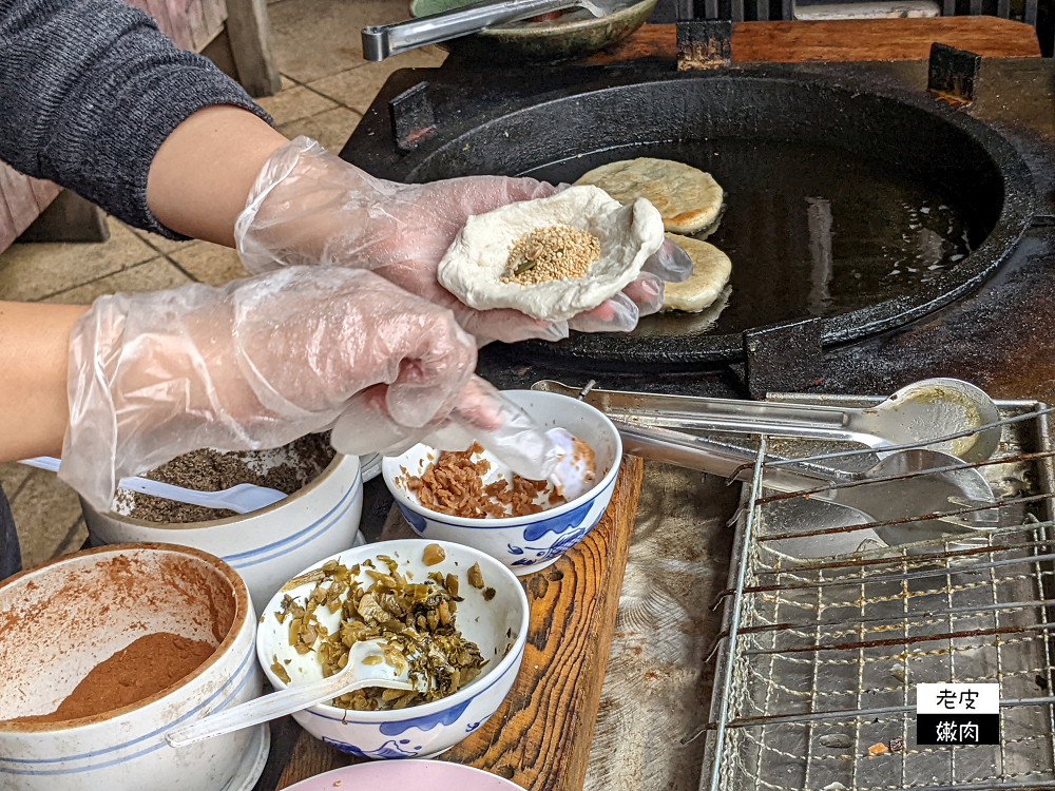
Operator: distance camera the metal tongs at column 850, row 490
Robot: 720 mm
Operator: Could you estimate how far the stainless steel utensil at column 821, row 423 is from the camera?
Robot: 759 mm
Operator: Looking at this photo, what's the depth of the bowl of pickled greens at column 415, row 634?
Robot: 675 mm
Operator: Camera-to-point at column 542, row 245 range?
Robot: 807 mm
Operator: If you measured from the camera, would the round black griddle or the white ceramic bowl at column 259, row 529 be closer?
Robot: the white ceramic bowl
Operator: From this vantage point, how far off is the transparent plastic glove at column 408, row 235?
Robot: 785 mm
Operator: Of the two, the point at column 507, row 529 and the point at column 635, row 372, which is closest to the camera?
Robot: the point at column 507, row 529
